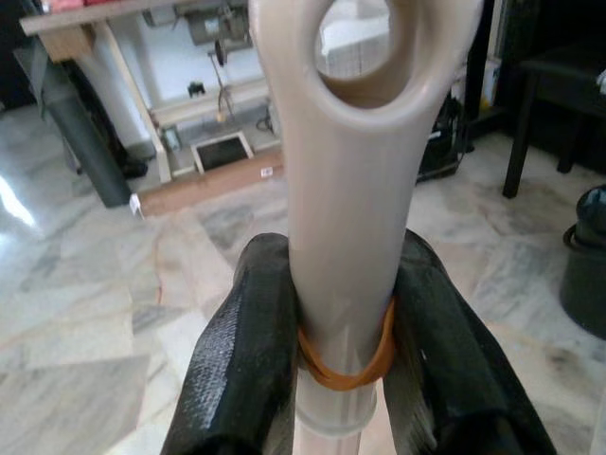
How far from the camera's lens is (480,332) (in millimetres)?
61

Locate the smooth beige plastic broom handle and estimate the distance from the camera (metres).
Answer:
(345,237), 0.061 metres

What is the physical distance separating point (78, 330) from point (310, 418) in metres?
1.19

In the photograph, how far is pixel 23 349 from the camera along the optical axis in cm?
104.6

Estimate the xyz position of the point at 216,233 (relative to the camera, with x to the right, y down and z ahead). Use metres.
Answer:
(-0.309, 0.023, 1.317)

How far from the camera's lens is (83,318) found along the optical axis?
1.10m

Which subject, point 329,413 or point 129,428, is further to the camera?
point 129,428

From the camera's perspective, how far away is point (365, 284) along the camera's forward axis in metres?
0.07

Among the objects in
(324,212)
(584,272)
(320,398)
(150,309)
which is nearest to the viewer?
(324,212)

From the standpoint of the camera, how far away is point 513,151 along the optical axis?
1.17 metres

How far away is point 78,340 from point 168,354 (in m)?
0.28

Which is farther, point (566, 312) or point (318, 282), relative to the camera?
point (566, 312)

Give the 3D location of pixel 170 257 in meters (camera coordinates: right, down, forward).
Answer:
(-0.445, 0.100, 1.259)

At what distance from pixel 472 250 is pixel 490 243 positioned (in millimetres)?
63

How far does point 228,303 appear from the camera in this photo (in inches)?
2.61

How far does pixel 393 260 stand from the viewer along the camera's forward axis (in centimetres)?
6.7

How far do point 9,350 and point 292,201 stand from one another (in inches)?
51.96

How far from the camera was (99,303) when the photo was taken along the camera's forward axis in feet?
3.74
